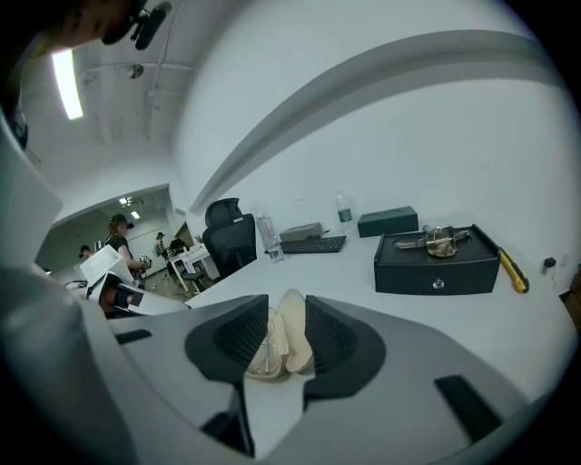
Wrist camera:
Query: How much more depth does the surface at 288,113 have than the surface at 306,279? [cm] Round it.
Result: 22 centimeters
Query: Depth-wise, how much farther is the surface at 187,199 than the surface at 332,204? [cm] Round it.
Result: 133 centimeters
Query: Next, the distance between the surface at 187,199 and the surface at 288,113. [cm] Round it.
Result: 228 centimeters
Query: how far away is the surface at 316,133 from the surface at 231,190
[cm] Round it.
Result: 101 centimeters
